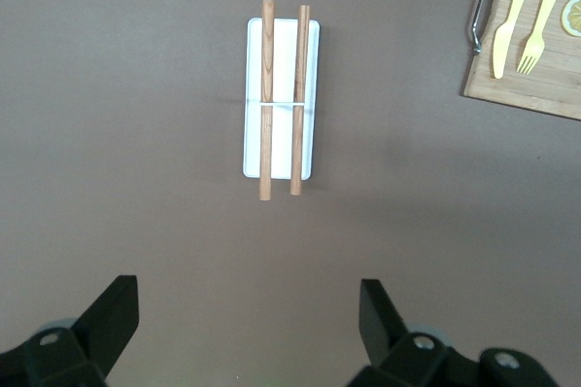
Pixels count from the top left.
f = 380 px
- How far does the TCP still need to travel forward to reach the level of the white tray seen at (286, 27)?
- About 388 millimeters, forward only.
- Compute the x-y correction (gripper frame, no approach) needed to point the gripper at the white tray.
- That's 28 millimeters right and 213 millimeters up.
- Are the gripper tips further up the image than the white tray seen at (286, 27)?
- No.
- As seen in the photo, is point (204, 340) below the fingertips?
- Yes.
